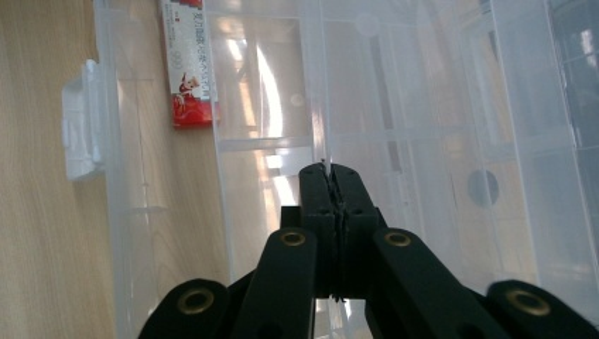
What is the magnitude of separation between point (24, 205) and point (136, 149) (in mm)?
92

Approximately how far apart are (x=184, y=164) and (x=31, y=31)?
0.549 feet

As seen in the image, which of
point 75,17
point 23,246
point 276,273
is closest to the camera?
point 276,273

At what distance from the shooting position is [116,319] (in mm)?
249

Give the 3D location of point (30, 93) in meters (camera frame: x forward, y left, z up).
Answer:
(0.254, 0.224, 0.063)

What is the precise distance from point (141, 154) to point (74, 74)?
0.090 meters

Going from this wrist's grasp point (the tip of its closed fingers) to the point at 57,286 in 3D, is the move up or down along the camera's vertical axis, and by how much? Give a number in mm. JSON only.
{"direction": "down", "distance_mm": 87}

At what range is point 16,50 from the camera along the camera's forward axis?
25.5 cm

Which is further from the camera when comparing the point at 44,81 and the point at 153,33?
the point at 153,33

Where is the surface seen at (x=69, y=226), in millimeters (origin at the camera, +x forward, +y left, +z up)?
(250, 188, -47)

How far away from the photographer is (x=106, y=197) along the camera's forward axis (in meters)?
0.261

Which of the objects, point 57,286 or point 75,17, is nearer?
point 57,286

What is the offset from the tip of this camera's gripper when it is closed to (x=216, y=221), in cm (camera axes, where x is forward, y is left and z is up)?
(17.3, 8.5, -4.2)

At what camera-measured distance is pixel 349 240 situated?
0.077 metres

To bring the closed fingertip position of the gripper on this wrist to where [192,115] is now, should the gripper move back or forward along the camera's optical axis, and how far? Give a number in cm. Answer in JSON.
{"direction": "forward", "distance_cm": 15.9}

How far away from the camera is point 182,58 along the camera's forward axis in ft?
0.895

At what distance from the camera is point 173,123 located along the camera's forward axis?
0.932 ft

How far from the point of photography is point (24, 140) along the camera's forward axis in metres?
0.248

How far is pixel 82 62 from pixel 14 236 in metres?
0.153

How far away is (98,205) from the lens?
0.847 feet

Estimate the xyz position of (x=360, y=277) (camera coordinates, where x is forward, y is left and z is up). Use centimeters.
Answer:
(7.7, -1.6, -2.7)

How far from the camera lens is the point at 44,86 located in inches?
10.14

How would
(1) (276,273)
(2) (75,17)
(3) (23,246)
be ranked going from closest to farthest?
(1) (276,273), (3) (23,246), (2) (75,17)

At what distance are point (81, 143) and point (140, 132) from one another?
0.204 feet

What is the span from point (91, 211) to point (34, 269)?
57mm

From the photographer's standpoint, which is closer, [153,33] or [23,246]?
[23,246]

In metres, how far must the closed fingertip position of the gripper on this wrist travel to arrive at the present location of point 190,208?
0.201
